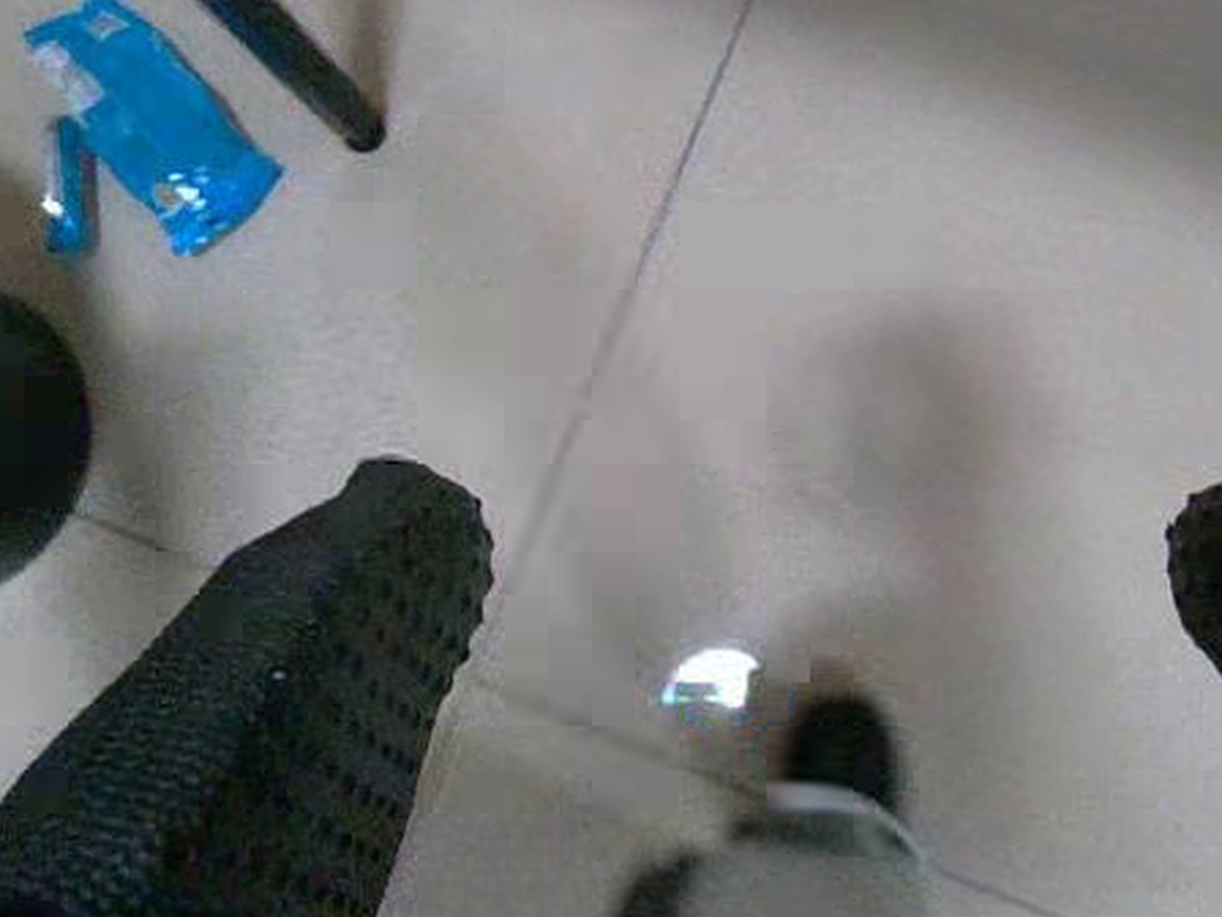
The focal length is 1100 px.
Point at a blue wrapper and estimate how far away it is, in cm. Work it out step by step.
Pixel: (156, 121)
Endpoints: (65, 14), (239, 224)
Span in the image = √((239 − 65)² + (224 − 14)²) = 273 px
True span ≈ 15.4 cm
Distance = focal length × true span ÷ span in the image = 1100 × 15.4 ÷ 273 = 62.1 cm
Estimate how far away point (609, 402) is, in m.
0.627
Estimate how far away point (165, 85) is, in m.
0.619
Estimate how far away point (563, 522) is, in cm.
61.5
